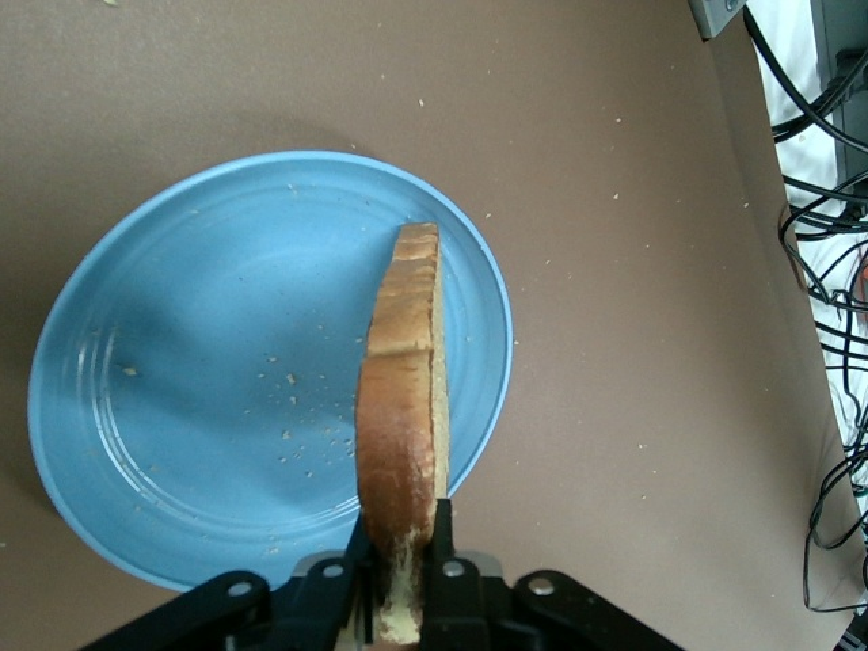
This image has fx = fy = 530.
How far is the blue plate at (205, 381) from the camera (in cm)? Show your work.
Actual span ≈ 19.1 cm
Edge pixels: (41, 481), (489, 249)
Apparent span = sqrt((489 - 41)^2 + (481 - 249)^2) = 505 px
Distance from the camera = focal length * actual span / apparent span = 530 * 19.1 / 505 = 20.0 cm
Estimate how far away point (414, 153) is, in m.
0.24
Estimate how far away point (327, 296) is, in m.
0.23
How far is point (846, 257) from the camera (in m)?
0.49
